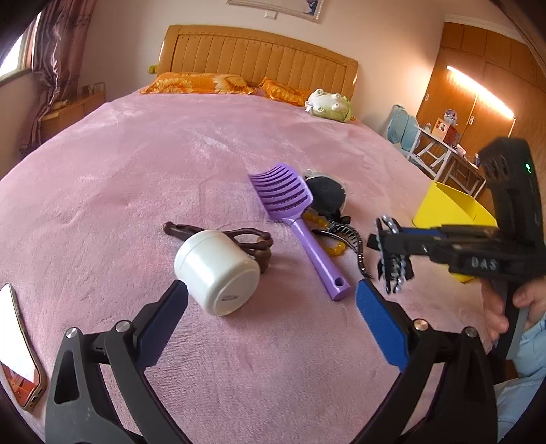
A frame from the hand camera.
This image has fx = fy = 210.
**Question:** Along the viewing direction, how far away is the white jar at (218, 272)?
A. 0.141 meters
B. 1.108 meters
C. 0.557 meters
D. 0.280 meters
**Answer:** A

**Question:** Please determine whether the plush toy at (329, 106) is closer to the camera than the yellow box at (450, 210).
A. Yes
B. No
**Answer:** B

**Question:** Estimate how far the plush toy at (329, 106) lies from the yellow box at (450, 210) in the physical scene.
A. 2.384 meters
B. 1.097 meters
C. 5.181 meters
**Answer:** B

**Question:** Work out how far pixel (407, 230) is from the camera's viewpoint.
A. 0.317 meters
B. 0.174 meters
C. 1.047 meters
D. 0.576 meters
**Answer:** B

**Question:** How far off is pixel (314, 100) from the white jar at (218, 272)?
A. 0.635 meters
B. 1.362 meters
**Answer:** B

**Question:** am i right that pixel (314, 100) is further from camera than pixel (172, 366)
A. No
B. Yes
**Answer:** B

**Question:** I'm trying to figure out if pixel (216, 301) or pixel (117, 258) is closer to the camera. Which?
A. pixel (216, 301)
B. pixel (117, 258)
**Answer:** A

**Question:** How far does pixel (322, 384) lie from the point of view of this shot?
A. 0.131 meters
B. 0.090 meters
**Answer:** A

